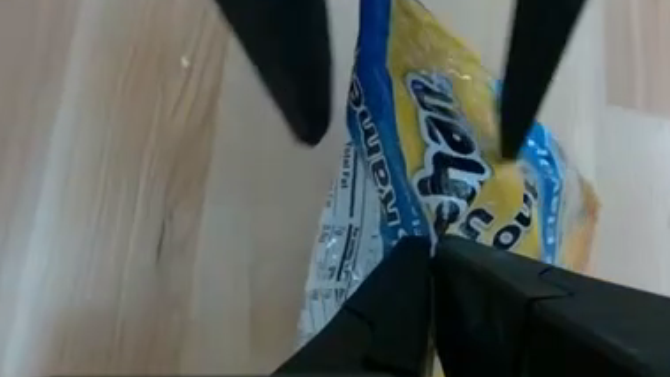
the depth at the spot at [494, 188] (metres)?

Close to 0.110 metres.

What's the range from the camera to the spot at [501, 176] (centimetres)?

The depth is 11.2 centimetres.

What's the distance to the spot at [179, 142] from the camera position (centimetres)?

Estimated at 17.4 centimetres.

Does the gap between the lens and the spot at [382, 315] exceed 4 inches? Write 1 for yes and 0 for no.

0

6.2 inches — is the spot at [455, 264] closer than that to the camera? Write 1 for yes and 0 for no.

1

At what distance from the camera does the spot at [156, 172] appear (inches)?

The spot at [156, 172] sits about 6.7 inches away.

